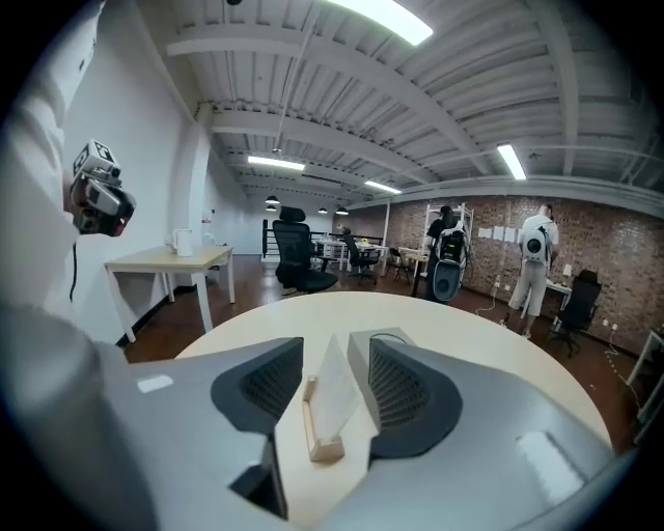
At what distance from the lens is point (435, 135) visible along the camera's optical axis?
2.039m

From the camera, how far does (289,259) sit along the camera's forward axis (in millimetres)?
1643

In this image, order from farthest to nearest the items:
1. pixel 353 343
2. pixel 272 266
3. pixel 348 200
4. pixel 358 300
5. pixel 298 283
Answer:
pixel 348 200
pixel 272 266
pixel 298 283
pixel 358 300
pixel 353 343

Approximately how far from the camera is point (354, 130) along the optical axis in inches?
93.92

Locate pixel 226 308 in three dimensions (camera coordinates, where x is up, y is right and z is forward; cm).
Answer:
(-57.3, -134.9, 171.1)

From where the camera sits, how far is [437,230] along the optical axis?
168.2 centimetres

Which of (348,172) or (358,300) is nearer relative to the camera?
(358,300)

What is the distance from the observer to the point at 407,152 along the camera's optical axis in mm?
2891

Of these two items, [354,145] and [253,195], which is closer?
[354,145]

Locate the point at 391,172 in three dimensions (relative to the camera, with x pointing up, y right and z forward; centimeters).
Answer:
(266.2, 169.4, 409.0)

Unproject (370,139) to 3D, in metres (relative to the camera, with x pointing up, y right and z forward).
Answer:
(2.476, 0.738, 2.620)

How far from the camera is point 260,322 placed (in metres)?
0.417

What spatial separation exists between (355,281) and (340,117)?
3.119 metres

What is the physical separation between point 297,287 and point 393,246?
4936mm

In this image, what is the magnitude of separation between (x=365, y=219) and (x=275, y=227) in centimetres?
535.6

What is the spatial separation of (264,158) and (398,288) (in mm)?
3842

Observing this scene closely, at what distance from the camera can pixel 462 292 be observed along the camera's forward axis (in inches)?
117.24

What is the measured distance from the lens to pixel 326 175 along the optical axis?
4565 mm

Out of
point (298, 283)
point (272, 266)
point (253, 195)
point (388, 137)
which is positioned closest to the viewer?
point (298, 283)

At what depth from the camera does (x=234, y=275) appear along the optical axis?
2964 millimetres

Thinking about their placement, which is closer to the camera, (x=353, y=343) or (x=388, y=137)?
(x=353, y=343)

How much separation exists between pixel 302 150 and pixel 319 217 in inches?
109.83

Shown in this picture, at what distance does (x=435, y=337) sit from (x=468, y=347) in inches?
4.23
